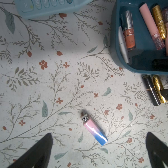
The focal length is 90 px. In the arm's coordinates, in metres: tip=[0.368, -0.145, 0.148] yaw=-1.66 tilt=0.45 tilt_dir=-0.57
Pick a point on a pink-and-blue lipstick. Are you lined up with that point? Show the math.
Pink-and-blue lipstick: at (94, 130)
Spot straight below the gripper: (86, 102)
Offset right in the picture ≈ 0.017 m
Offset up in the picture ≈ -0.057 m
Picture right, in the arm's axes = (cos(yaw), sin(yaw)) = (cos(-1.66), sin(-1.66)) = (-0.089, -0.996)
Picture up, in the arm's axes = (-sin(yaw), cos(yaw)) = (0.996, -0.089)
Move = offset right × picture right + offset up × picture up = 0.017 × (-0.089, -0.996) + (-0.057) × (0.996, -0.089) = (-0.058, -0.012) m
New position = tip + move = (0.368, -0.145) + (-0.058, -0.012) = (0.310, -0.157) m
Length of the move = √((-0.058)² + (-0.012)²) = 0.059 m
Lined up (within 0.02 m)? 0.059 ≥ 0.02, so no
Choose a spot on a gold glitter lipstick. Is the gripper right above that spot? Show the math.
Gold glitter lipstick: at (158, 88)
Spot straight below the gripper: (86, 102)
Offset right in the picture ≈ 0.176 m
Offset up in the picture ≈ 0.030 m
Picture right, in the arm's axes = (cos(yaw), sin(yaw)) = (cos(-1.66), sin(-1.66)) = (-0.089, -0.996)
Picture up, in the arm's axes = (-sin(yaw), cos(yaw)) = (0.996, -0.089)
Move = offset right × picture right + offset up × picture up = 0.176 × (-0.089, -0.996) + 0.030 × (0.996, -0.089) = (0.014, -0.178) m
New position = tip + move = (0.368, -0.145) + (0.014, -0.178) = (0.382, -0.323) m
Length of the move = √(0.014² + (-0.178)²) = 0.179 m
Lined up (within 0.02 m)? 0.179 ≥ 0.02, so no
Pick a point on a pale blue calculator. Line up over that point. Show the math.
Pale blue calculator: at (51, 7)
Spot straight below the gripper: (86, 102)
Offset right in the picture ≈ -0.064 m
Offset up in the picture ≈ 0.176 m
Picture right, in the arm's axes = (cos(yaw), sin(yaw)) = (cos(-1.66), sin(-1.66)) = (-0.089, -0.996)
Picture up, in the arm's axes = (-sin(yaw), cos(yaw)) = (0.996, -0.089)
Move = offset right × picture right + offset up × picture up = -0.064 × (-0.089, -0.996) + 0.176 × (0.996, -0.089) = (0.181, 0.048) m
New position = tip + move = (0.368, -0.145) + (0.181, 0.048) = (0.549, -0.097) m
Length of the move = √(0.181² + 0.048²) = 0.187 m
Lined up already (within 0.02 m)? 0.187 ≥ 0.02, so no
